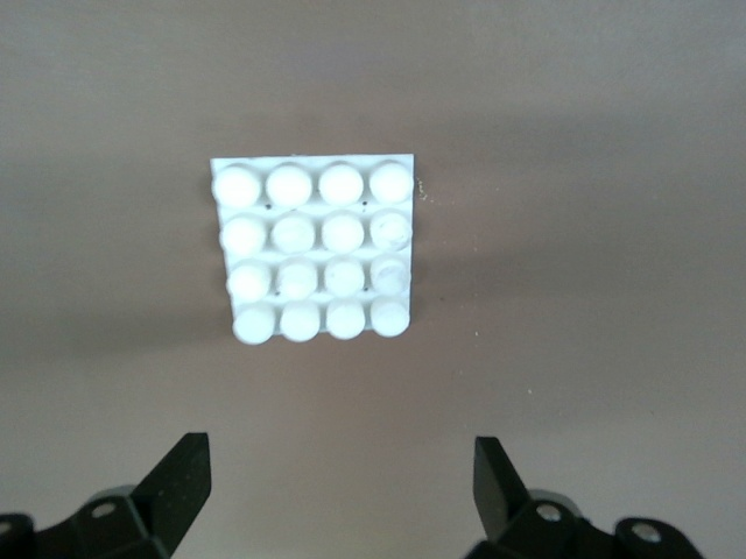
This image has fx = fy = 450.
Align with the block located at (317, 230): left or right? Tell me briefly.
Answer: I'm going with left.
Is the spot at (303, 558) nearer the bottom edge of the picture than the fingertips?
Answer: Yes.
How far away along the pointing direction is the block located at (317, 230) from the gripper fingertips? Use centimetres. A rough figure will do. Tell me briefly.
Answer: About 16 cm.
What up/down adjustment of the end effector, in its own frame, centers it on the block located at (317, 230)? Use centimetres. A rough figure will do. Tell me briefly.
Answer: Move the gripper 8 cm up.
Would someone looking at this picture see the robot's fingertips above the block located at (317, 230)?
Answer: No.
